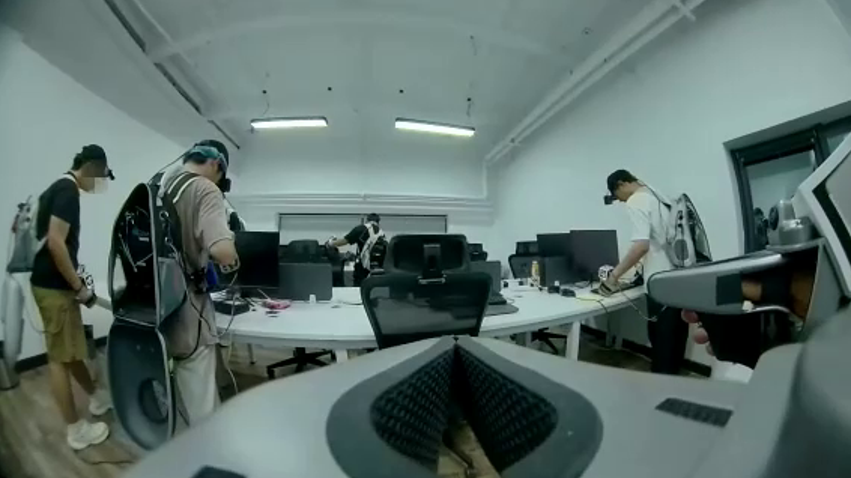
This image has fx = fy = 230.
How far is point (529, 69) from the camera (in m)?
2.657
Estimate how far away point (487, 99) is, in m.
3.396
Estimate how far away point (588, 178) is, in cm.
247.1
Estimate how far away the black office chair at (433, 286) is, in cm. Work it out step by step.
True span ≈ 48.9 cm
Endpoints: (363, 296), (490, 279)
Apparent span = sqrt((490 - 363)^2 + (296 - 279)^2) = 128 px
Depth = focal length * true span / apparent span = 230 * 48.9 / 128 = 87.9 cm
